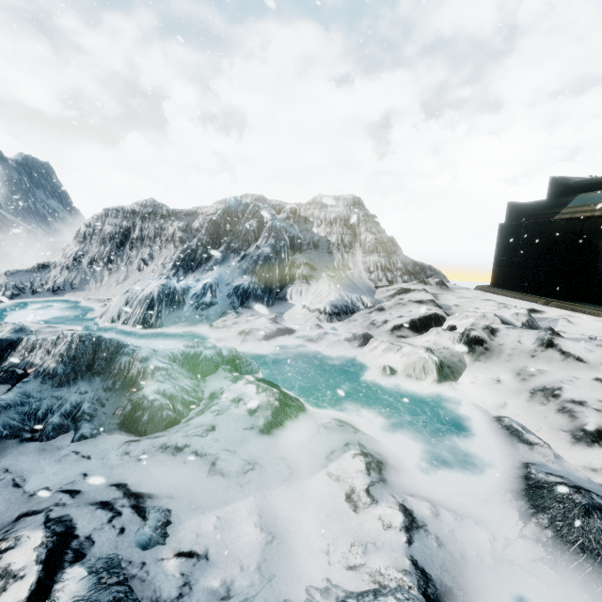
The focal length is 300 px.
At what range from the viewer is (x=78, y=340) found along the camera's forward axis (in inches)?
200

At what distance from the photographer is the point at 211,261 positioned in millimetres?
14164

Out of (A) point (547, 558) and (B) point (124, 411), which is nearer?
(A) point (547, 558)

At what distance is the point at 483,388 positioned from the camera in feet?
19.0

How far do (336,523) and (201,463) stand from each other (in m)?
1.78

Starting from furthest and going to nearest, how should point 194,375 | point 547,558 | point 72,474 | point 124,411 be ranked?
point 194,375
point 124,411
point 72,474
point 547,558

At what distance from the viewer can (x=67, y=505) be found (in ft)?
9.69

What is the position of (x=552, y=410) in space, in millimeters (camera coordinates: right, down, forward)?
(3935, 1714, 4707)

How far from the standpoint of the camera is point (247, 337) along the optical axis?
868cm

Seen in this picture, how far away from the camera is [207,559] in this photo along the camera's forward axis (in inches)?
103

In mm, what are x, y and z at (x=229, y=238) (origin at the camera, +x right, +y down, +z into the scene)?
(-3696, -3213, 15461)

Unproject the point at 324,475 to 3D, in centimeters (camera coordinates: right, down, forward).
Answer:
(29, 213, 367)

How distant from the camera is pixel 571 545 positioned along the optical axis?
2826 millimetres

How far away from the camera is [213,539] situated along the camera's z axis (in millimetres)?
2811

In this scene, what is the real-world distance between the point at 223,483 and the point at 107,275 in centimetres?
1607

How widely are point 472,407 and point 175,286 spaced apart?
948 cm

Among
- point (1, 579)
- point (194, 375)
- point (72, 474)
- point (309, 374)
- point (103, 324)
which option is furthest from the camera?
point (103, 324)

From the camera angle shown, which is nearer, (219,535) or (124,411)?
(219,535)

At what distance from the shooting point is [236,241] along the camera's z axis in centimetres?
1538

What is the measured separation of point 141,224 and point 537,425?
19639mm

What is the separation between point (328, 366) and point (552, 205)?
11104 millimetres

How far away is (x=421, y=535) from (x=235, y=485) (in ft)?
6.54

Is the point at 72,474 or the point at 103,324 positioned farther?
the point at 103,324
